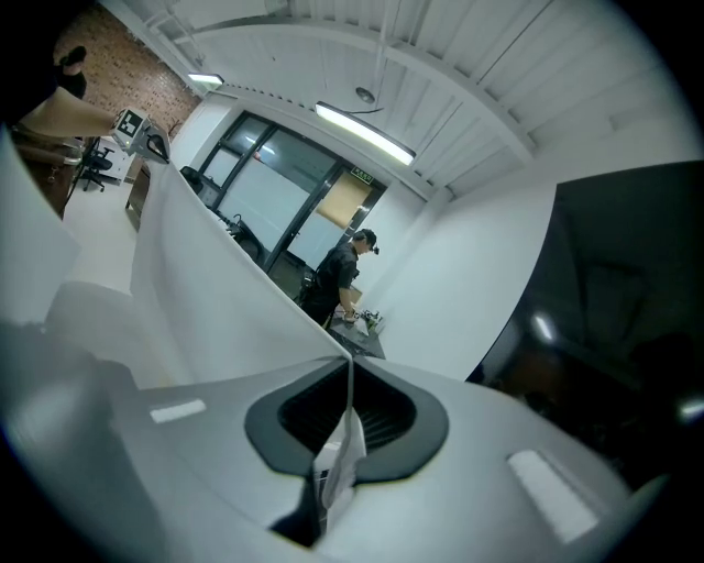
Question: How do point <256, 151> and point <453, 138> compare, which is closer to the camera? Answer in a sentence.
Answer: Comparing how far point <256, 151> and point <453, 138> are from the camera, the nearer is point <453, 138>.

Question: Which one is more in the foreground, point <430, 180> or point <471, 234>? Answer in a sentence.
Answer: Comparing point <430, 180> and point <471, 234>, the smaller distance from the camera belongs to point <471, 234>.

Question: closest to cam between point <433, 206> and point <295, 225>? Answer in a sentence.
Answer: Out of point <433, 206> and point <295, 225>, closest to the camera is point <433, 206>.

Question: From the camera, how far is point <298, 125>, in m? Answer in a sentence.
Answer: From where the picture was taken, point <298, 125> is about 2.20 meters away.

